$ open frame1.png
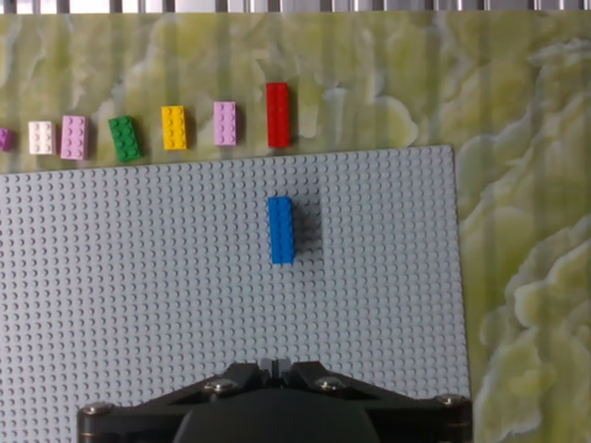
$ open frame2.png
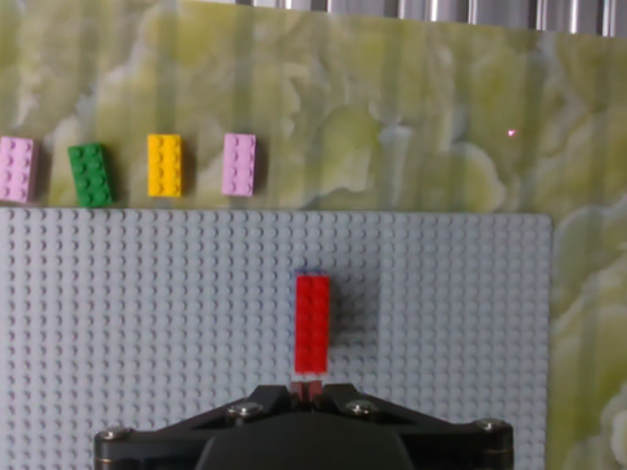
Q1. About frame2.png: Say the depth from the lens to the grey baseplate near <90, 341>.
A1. It's 31.0 cm away.

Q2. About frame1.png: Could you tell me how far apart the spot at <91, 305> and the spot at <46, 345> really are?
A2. Somewhere around 4.4 cm.

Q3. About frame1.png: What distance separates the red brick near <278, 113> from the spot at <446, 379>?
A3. Estimated: 23.6 cm.

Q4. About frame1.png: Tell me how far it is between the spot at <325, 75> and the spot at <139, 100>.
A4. 14.1 cm or so.

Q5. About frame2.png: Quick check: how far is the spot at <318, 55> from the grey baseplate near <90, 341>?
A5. ~19.2 cm

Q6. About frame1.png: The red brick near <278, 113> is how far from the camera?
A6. It's 41.1 cm away.

